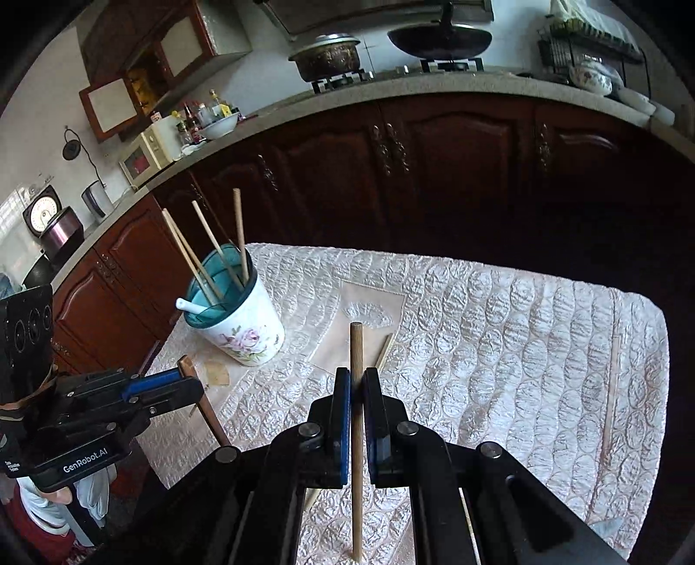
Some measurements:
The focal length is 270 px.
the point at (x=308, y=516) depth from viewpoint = 215 mm
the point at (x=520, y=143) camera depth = 476 mm
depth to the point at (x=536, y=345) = 252 mm
